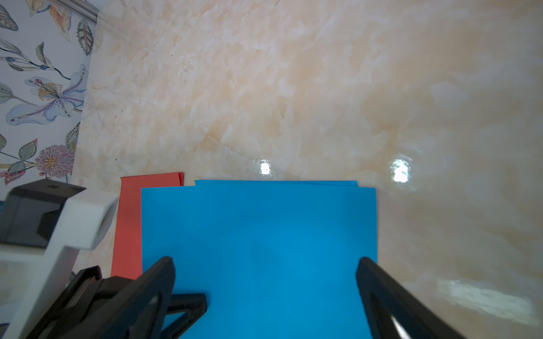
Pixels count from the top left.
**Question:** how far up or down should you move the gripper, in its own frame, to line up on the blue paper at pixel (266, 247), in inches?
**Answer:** down 1.8

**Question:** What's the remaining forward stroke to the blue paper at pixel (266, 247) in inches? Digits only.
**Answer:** 2.2

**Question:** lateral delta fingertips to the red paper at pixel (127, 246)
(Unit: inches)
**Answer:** left 9.6

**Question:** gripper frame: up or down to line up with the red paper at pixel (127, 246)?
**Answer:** down

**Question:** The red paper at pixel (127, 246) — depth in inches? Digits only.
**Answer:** 13.0

